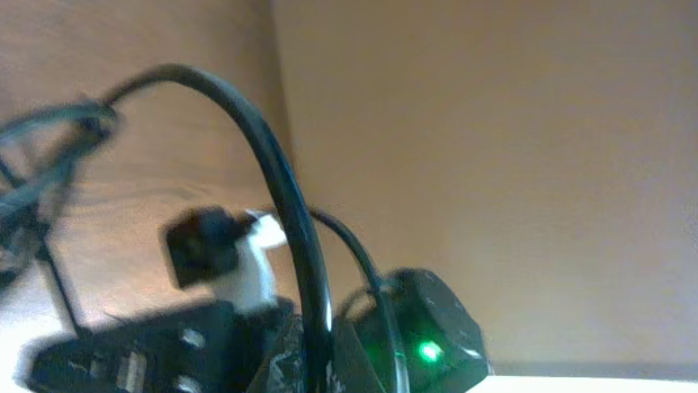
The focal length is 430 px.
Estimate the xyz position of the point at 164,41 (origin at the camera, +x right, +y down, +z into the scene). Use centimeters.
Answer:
(-21.6, -18.2, 48.1)

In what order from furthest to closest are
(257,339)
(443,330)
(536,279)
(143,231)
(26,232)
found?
1. (536,279)
2. (143,231)
3. (26,232)
4. (443,330)
5. (257,339)

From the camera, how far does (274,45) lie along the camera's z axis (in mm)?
862

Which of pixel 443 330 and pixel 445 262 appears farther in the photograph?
pixel 445 262

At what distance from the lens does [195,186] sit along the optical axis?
51.3 centimetres

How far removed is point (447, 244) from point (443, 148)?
191 mm

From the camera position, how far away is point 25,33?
0.30 m

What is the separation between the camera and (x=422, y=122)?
2.789ft

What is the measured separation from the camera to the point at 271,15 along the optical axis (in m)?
0.86

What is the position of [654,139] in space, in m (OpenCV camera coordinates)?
(0.539, -0.101, 0.774)

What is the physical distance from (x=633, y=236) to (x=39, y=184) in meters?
0.90

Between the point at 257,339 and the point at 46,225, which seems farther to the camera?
the point at 46,225

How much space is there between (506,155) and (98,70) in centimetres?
69.7

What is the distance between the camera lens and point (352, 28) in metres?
0.86

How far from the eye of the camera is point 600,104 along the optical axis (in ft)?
2.58

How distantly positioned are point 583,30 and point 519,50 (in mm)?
111

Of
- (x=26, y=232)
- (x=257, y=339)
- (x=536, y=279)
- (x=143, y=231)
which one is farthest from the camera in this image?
(x=536, y=279)

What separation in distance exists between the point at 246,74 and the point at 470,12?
443 millimetres

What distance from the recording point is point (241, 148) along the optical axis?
0.65 metres

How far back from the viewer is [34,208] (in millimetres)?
297

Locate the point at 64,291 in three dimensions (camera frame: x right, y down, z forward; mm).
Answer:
(-219, 73, 315)

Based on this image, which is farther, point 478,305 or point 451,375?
point 478,305

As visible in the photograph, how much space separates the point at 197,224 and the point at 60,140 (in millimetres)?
176
